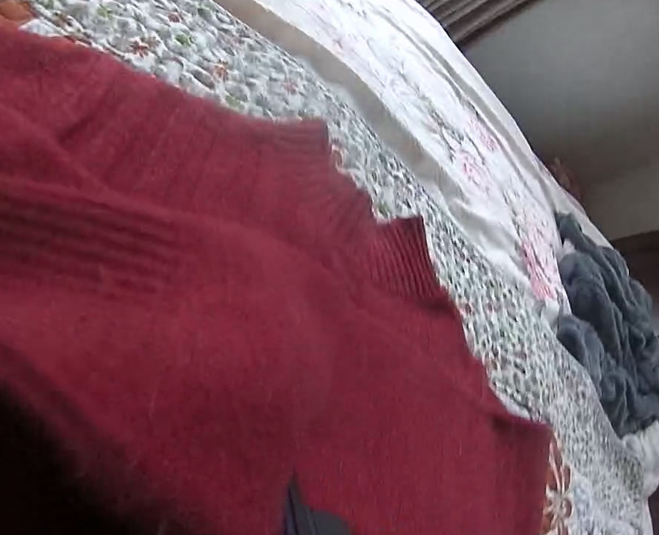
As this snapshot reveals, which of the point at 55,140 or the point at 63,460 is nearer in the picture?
the point at 63,460

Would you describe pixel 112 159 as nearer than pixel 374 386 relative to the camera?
Yes

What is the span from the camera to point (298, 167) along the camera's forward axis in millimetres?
257

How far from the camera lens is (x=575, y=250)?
96.5 cm

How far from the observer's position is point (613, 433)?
69.5cm

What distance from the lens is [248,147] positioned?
23.0cm

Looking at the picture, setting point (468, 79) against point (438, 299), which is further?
point (468, 79)

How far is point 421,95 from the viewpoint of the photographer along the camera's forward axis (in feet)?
2.114

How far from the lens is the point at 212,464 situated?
0.263 feet

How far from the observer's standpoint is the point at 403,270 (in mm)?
297

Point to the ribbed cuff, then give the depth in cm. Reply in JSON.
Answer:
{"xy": [77, 245], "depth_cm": 10.8}

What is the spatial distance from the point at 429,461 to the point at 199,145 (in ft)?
0.675

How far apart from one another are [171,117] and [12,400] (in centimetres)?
16.6

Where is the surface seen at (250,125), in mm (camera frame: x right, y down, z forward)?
(-40, -80, 241)

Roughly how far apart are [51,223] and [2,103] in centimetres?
6.7

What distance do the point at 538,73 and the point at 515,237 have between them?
4.232ft

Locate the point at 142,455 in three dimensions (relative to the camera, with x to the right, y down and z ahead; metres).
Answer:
(-0.033, 0.033, 0.070)

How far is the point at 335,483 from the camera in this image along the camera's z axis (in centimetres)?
17.2
